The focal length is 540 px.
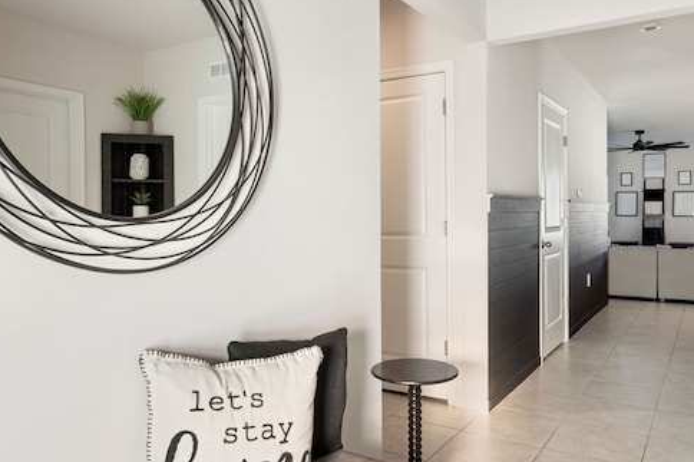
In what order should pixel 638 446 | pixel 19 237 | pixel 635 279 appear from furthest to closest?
pixel 635 279
pixel 638 446
pixel 19 237

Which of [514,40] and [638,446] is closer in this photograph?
[638,446]

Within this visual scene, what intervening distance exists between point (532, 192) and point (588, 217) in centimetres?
213

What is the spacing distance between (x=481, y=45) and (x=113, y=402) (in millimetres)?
2738

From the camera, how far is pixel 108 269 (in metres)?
1.29

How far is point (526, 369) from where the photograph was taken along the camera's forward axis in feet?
12.5

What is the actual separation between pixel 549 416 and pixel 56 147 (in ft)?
9.47

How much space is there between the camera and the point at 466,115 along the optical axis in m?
3.23

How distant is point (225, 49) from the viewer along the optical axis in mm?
1539

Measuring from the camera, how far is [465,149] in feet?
10.6

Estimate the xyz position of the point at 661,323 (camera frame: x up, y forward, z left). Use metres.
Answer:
(-0.95, 5.43, -3.23)

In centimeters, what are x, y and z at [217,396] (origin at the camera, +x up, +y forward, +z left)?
(-39, 131, 30)

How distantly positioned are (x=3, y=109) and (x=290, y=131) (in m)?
0.85

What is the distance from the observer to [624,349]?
14.7 ft

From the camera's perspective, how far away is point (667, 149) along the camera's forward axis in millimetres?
10363

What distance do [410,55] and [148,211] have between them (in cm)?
251

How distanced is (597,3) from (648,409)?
7.67 feet

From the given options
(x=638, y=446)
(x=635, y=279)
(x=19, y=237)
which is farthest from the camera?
(x=635, y=279)

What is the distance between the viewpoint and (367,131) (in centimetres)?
214

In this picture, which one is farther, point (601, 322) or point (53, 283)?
point (601, 322)

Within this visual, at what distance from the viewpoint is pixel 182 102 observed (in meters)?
1.45

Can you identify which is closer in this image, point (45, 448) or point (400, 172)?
point (45, 448)

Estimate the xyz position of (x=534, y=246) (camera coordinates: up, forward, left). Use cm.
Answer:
(-11, 396, -139)
